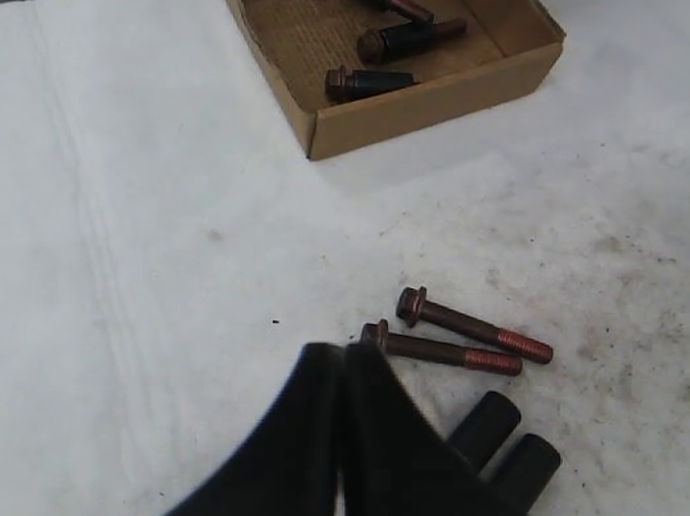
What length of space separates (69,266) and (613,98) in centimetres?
32.4

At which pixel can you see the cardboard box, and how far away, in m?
(435, 111), 0.360 m

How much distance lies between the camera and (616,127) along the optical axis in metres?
0.389

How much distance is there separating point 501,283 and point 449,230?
0.122 feet

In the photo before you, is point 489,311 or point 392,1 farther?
point 392,1

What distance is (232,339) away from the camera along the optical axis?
299 millimetres

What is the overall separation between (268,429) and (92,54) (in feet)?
1.118

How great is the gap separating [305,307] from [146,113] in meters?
0.143

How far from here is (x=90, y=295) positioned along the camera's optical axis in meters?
0.301

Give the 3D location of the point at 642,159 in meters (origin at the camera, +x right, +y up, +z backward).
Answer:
(0.171, 0.057, -0.380)

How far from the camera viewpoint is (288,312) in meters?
0.309

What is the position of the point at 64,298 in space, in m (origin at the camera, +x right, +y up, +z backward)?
(-0.128, -0.018, -0.298)

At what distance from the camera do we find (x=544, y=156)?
37.2 centimetres

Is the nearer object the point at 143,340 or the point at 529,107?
the point at 143,340

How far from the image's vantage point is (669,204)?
1.201 ft

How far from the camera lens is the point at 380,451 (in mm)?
83

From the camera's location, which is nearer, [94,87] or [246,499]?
[246,499]

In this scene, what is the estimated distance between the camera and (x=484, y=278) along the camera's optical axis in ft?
1.084
